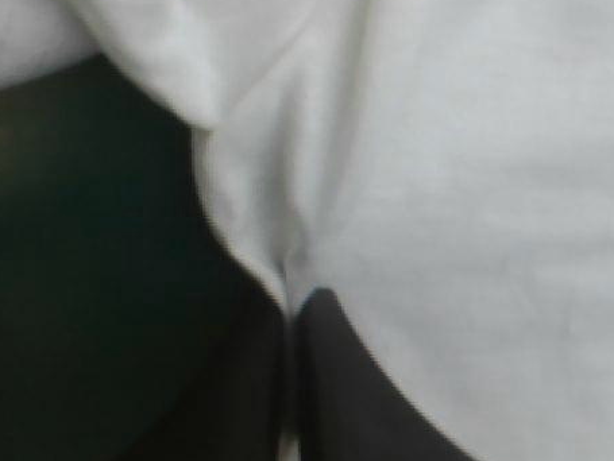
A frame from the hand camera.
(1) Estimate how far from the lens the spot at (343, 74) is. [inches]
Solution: 4.3 in.
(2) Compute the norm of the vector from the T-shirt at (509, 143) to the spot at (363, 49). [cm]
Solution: 3.3 cm.
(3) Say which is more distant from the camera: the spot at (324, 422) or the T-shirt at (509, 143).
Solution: The T-shirt at (509, 143).
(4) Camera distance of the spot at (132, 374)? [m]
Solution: 0.127 m.
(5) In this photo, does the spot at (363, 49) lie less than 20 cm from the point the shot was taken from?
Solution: Yes.
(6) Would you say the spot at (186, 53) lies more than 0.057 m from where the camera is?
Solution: Yes.
